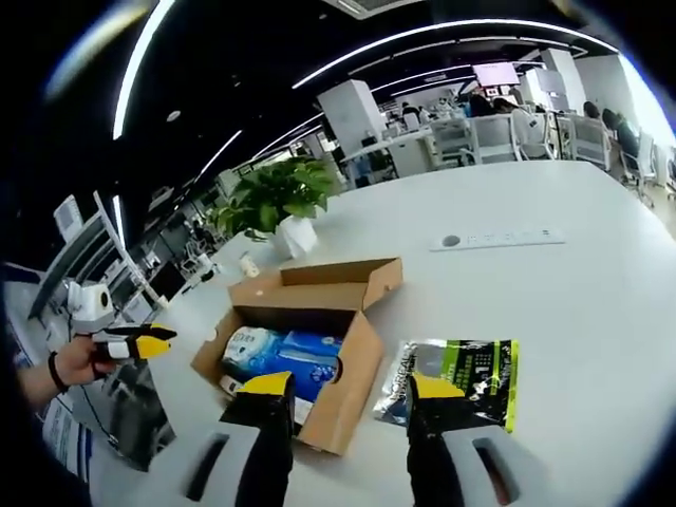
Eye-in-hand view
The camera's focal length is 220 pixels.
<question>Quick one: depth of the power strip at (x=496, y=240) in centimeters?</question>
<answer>36.2</answer>
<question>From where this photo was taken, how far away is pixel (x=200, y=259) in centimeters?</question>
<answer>131.0</answer>
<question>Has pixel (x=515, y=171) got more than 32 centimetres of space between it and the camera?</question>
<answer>Yep.</answer>
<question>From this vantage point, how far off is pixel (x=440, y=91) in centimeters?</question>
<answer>429.3</answer>
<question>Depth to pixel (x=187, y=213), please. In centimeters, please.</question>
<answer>501.9</answer>
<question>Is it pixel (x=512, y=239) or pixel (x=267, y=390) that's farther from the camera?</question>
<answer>pixel (x=512, y=239)</answer>
